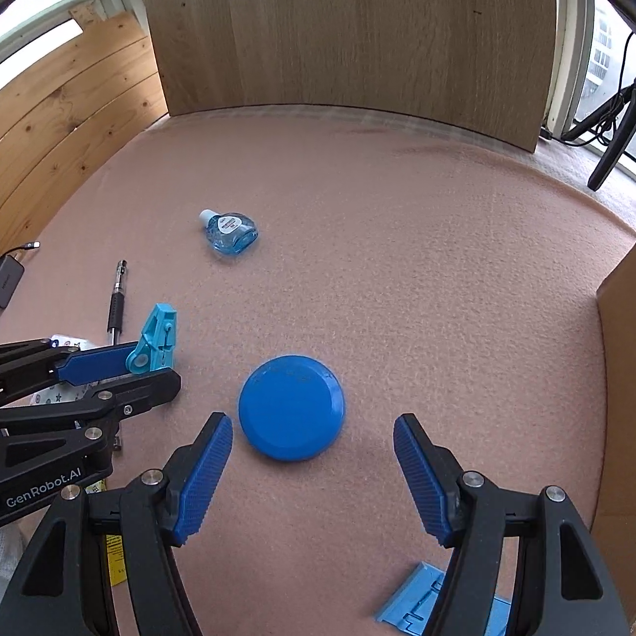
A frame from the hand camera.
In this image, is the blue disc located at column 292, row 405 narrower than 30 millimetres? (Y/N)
N.

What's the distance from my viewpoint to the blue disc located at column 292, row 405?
5.2 inches.

